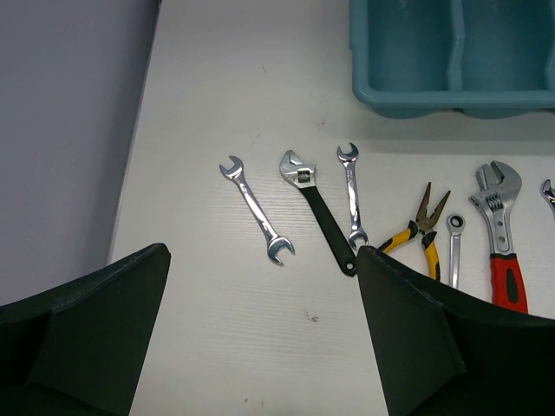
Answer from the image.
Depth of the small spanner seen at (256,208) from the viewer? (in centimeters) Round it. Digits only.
47
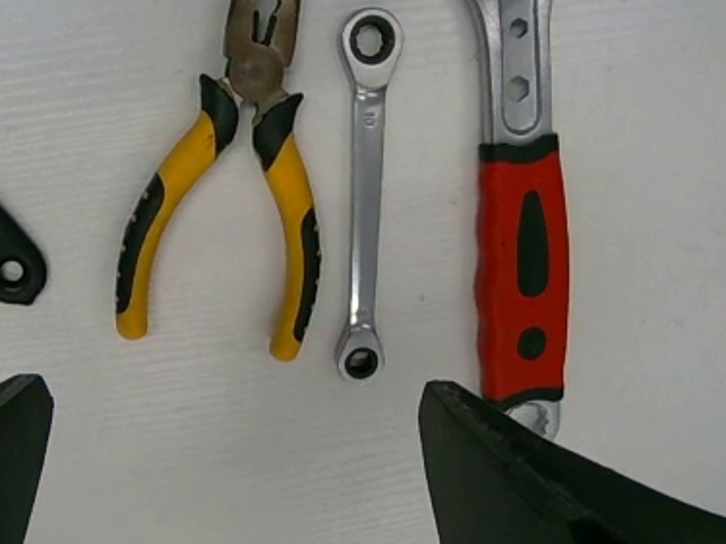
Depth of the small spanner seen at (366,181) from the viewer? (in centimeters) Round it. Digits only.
28
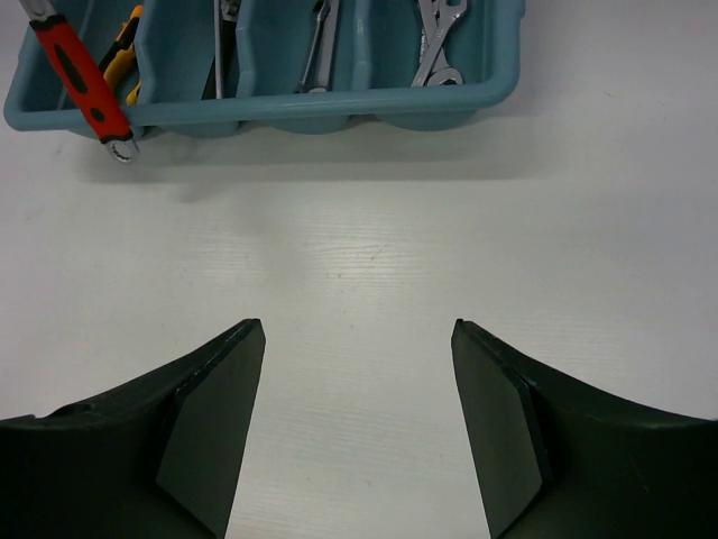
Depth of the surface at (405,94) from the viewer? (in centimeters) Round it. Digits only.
35
